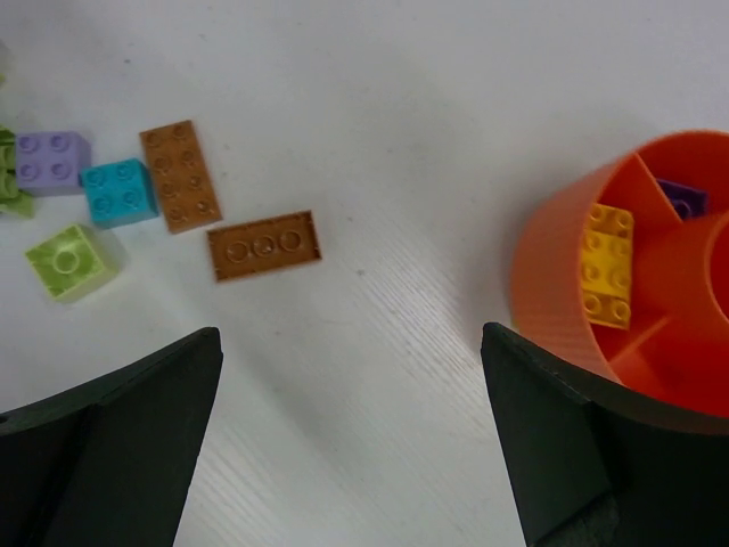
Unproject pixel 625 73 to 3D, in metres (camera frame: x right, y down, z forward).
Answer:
(0.191, -0.149, 0.327)

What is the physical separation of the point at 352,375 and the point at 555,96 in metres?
0.240

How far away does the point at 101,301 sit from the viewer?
10.24 inches

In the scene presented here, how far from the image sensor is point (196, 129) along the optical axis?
277 millimetres

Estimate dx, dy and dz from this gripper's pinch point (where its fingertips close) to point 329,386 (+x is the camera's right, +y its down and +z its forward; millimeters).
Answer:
(-17, 48, 126)

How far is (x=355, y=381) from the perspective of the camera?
0.911 ft

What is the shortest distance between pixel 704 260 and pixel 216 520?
0.926ft

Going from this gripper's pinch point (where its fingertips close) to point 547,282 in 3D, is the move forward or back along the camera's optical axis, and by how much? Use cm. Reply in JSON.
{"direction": "forward", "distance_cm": 8.1}

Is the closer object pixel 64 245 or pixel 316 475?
pixel 64 245

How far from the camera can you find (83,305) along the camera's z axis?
258 millimetres

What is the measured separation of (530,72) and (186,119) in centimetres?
23.5

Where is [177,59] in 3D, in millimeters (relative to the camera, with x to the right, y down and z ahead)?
(-119, -136, 279)

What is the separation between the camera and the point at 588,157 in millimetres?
316

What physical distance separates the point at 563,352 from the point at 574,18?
0.252m

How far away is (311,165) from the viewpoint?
28.6 cm

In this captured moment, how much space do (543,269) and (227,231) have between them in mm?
180

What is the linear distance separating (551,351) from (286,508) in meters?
0.178

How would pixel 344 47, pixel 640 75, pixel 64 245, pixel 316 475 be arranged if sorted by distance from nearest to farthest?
pixel 64 245
pixel 316 475
pixel 344 47
pixel 640 75

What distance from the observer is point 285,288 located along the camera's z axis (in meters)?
0.276

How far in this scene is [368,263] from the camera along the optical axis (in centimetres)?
28.6

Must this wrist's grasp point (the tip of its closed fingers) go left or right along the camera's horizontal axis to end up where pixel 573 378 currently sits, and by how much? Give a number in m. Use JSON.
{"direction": "right", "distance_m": 0.049}

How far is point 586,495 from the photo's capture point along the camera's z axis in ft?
0.259

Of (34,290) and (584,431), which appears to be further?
(34,290)

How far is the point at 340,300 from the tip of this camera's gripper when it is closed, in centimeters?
13.2

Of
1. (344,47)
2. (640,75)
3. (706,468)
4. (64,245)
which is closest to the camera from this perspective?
(706,468)

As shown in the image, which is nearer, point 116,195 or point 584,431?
point 584,431

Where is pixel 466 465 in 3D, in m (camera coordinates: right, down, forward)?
(0.063, 0.119, 0.283)
